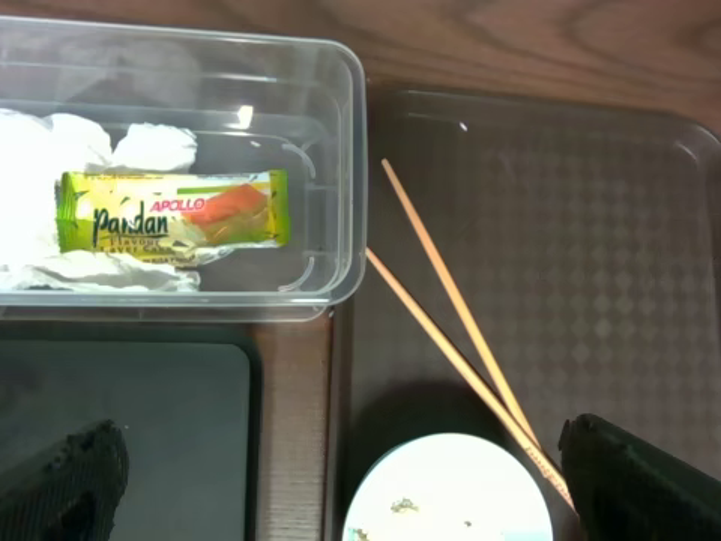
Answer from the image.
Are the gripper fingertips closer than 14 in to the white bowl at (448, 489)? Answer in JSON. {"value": true}
